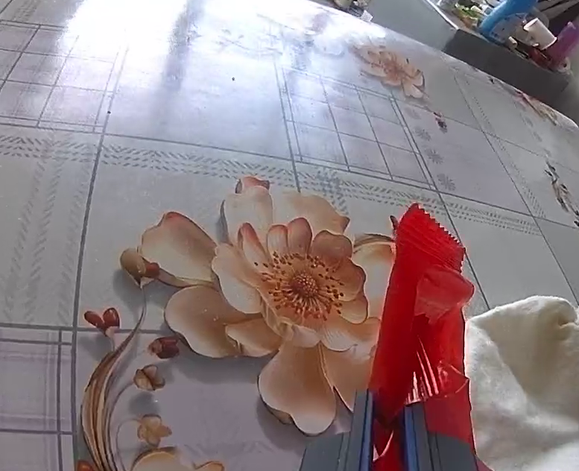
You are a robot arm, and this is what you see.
The distance from the camera to the point at column 263, row 390 is 6.0 in.
Between the point at column 39, row 54 and the point at column 83, row 203, the one that lies farther from the camera is the point at column 39, row 54.
Between the point at column 27, row 109 and the point at column 42, row 437, the one more in the foreground is the point at column 42, row 437.
